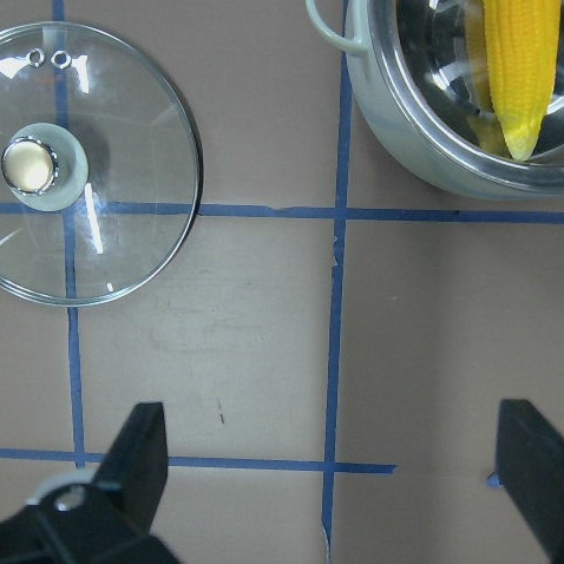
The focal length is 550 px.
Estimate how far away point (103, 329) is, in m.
0.504
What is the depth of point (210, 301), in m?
0.496
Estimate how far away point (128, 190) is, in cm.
48.1
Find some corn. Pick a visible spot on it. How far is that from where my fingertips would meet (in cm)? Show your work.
Where the fingertips would meet: pixel (330, 415), depth: about 15.9 cm
Corn: pixel (520, 26), depth: about 36.1 cm
Forward = object depth - fingertip depth = 36.1 - 15.9 = 20.2 cm
Right of the fingertips: about 13.9 cm
Down from the fingertips: about -20.6 cm
Straight-line distance = sqrt(forward^2 + right^2 + down^2) = sqrt(20.2^2 + 13.9^2 + (-20.6)^2) = 32.0 cm
